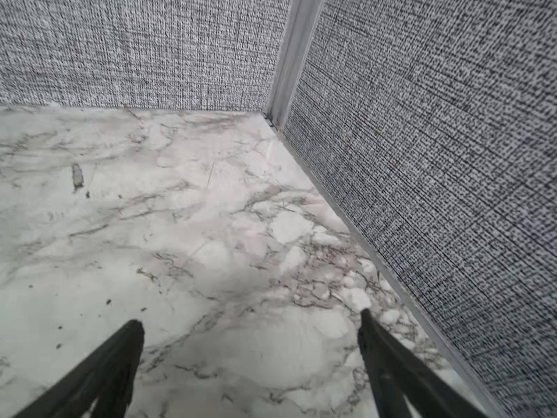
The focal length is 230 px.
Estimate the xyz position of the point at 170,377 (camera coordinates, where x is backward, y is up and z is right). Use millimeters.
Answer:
(-152, -105, -73)

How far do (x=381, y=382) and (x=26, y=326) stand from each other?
21.3 cm

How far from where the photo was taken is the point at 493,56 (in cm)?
24.3

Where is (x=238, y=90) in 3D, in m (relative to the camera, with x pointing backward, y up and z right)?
(-0.401, 0.195, -0.073)

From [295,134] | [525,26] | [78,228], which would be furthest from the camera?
[295,134]

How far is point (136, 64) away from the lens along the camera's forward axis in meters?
0.313

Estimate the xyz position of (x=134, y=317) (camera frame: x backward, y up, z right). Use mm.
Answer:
(-167, -76, -109)

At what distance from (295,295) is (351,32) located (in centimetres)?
35.8

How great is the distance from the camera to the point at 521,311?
253 mm

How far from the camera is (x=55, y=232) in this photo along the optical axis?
187 millimetres

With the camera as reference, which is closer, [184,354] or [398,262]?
[184,354]

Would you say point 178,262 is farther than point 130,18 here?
No

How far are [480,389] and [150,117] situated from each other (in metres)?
0.523

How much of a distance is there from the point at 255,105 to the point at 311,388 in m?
0.403

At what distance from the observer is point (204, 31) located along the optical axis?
0.325 meters

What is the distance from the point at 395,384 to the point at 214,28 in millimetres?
409

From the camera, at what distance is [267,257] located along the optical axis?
0.241 meters

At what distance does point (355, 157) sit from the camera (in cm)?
38.1

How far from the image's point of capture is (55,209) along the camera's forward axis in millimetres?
201

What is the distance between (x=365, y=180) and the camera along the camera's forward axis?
14.74 inches

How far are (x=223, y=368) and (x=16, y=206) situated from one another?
9.13 inches

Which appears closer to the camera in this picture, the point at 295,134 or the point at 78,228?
the point at 78,228

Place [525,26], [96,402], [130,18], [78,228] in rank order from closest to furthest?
[96,402] < [78,228] < [525,26] < [130,18]
